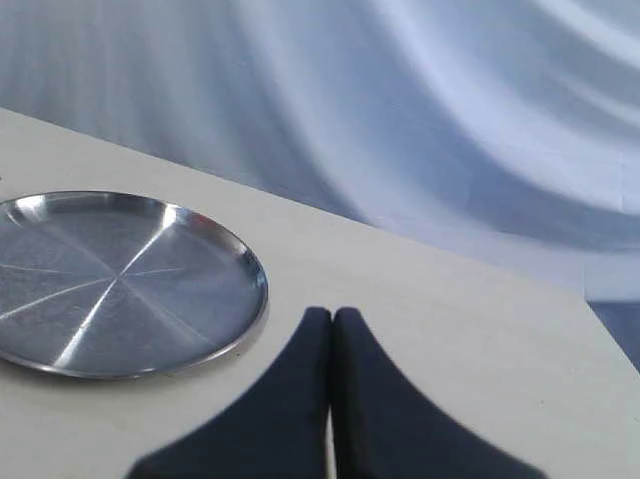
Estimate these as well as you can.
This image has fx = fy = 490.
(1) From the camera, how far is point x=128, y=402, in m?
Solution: around 0.337 metres
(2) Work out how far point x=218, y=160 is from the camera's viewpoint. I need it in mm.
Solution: around 1076 millimetres
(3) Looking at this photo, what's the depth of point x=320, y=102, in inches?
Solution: around 39.4 inches
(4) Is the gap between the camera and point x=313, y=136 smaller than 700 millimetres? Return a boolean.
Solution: false
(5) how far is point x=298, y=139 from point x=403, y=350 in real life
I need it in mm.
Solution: around 659 millimetres
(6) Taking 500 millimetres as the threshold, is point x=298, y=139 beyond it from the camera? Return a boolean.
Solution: true
